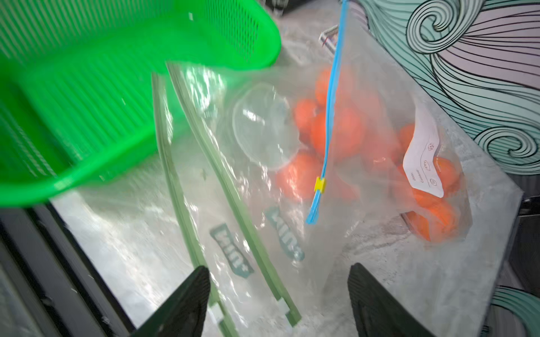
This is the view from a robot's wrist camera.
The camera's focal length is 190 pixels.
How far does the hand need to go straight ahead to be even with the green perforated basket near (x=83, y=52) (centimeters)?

28.8cm

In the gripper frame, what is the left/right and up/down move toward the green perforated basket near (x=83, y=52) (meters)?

left: 0.315m; up: 0.107m

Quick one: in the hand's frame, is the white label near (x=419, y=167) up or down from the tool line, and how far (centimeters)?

down: 3.1cm

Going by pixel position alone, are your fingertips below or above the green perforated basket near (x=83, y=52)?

below

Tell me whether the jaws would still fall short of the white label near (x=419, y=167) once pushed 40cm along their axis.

no

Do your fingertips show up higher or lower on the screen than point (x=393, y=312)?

higher

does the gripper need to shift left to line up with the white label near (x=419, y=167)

no

